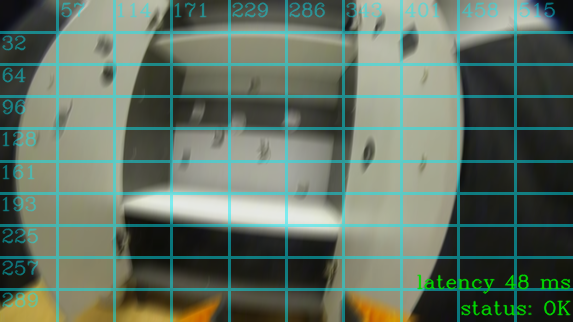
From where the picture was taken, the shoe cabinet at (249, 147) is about 63.7 cm away.
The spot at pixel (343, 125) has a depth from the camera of 55.5 cm.
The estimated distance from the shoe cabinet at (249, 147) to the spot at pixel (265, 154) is 4.9 cm.
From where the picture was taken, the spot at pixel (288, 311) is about 48.8 cm away.
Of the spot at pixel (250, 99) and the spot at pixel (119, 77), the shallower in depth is the spot at pixel (119, 77).
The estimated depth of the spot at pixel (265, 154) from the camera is 64.0 cm.
